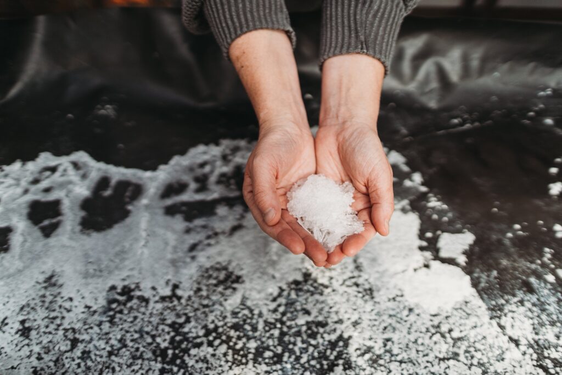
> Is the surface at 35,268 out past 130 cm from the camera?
Nope
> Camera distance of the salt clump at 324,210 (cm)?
52.5
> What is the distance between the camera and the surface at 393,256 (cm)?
57.5
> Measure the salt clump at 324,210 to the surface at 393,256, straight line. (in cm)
11.4
